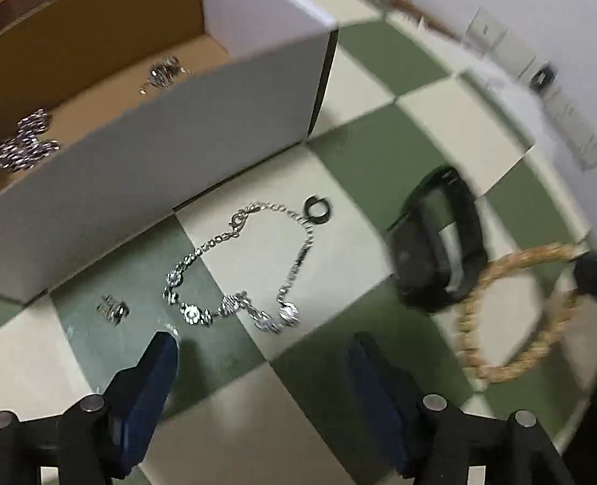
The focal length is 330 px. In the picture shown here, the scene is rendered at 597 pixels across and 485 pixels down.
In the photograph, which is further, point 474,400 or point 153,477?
point 474,400

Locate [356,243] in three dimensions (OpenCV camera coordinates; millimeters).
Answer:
(27, 1, 152)

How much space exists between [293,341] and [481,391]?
0.333 ft

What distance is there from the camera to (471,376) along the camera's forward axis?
0.457ft

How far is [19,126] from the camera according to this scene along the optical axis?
0.463ft

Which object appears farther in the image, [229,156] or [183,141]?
[229,156]

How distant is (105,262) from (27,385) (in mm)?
74

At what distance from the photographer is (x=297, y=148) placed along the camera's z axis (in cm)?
16.5

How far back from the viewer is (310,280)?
5.65 inches

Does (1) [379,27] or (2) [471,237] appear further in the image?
(1) [379,27]

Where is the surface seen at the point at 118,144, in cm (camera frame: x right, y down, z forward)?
(-5.5, -3.1, 8.9)

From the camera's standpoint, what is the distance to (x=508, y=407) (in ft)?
0.447

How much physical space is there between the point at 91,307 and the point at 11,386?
6.4cm

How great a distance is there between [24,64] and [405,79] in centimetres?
23.6

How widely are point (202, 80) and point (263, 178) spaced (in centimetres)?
7.0

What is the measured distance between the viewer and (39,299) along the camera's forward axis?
4.74 inches

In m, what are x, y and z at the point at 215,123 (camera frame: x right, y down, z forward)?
(-0.029, -0.043, 0.112)

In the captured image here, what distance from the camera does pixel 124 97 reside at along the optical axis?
0.531 feet

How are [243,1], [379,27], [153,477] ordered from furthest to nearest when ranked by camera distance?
[379,27] > [243,1] > [153,477]

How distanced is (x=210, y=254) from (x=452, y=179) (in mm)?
127

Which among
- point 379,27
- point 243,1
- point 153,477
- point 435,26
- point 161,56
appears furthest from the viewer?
point 435,26

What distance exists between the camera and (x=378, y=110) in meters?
0.183

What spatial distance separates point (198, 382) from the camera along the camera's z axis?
0.402ft
